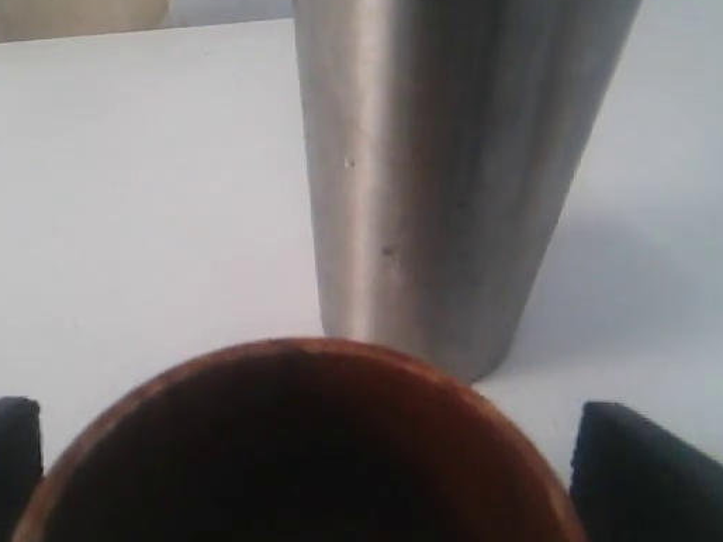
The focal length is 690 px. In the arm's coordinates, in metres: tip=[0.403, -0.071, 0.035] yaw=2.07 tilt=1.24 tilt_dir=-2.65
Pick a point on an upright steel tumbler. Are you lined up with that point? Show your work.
Upright steel tumbler: pixel (453, 155)
Where the gripper would land if lowered vertically: (307, 436)
Error right in the picture ~ 0.030 m
Error up in the picture ~ 0.053 m
Picture right, in the arm's axes = (cos(yaw), sin(yaw)) = (cos(2.07), sin(2.07)) = (-0.479, 0.878)
Picture up, in the arm's axes = (-sin(yaw), cos(yaw)) = (-0.878, -0.479)
Move = error right * picture right + error up * picture up = 0.030 * (-0.479, 0.878) + 0.053 * (-0.878, -0.479) = (-0.061, 0.001) m
Goal = tip + move = (0.403, -0.071) + (-0.061, 0.001) = (0.342, -0.070) m
Length of the move = sqrt((-0.061)**2 + 0.001**2) = 0.061 m
Lined up (within 0.02 m)? 0.061 >= 0.02, so no
